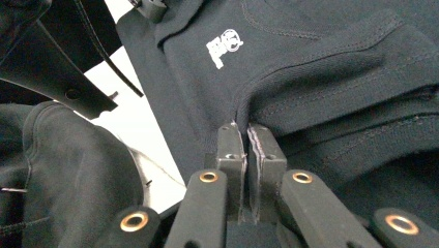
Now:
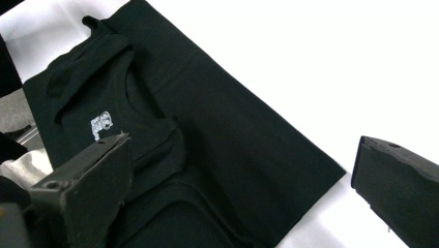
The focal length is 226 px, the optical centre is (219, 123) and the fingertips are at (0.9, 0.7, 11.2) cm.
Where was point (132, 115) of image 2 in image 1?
[282, 21]
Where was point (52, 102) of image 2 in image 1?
[156, 27]
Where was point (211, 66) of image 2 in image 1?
out of view
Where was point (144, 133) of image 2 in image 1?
[311, 43]
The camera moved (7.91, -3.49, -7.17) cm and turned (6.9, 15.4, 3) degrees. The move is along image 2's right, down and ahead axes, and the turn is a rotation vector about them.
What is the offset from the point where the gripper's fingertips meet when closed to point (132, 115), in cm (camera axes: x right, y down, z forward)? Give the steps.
In image 1: (282, 21)
Lens distortion: small
Corrected for the turn = (282, 21) rotated by (-6.9, -15.4, -3) degrees = (214, 54)
Parallax in x = 214 - 132 = 82 px
Pixels from centre = 214 - 219 = -5 px
Depth = (focal length * move right - pixels from centre * move ahead) / parallax = (226 * 7.91 - (-5) * (-7.17)) / 82 = (1787.66 - 35.85) / 82 = 1751.81 / 82 = 21.4 cm
Right of the camera = (x - centre x) * depth / focal length = (132 - 219) * 21.4 / 226 = -8.2 cm
Down from the camera = (y - centre y) * depth / focal length = (115 - 123) * 21.4 / 226 = -0.8 cm
Offset = (right, down, depth) - fingertips = (-8.2, -0.8, 21.4) - (0.9, 0.7, 11.2) = (-9.1, -1.5, 10.2) cm
Between the fingers? no
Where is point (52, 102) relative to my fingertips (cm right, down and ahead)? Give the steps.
In image 1: (156, 27)
Lens distortion: small
Corrected for the turn = (156, 27) rotated by (-6.9, -15.4, -3) degrees = (83, 54)
Parallax in y = 54 - 102 = -48 px
Pixels from centre = 54 - 123 = -69 px
Depth = (focal length * move down - pixels from centre * move ahead) / parallax = (226 * (-3.49) - (-69) * (-7.17)) / (-48) = (-788.74 - 494.73) / (-48) = -1283.47 / (-48) = 26.7 cm
Right of the camera ~ -20.0 cm
Down from the camera ~ -2.5 cm
Offset = (right, down, depth) - fingertips = (-20.0, -2.5, 26.7) - (0.9, 0.7, 11.2) = (-20.9, -3.2, 15.5) cm
Between the fingers? no
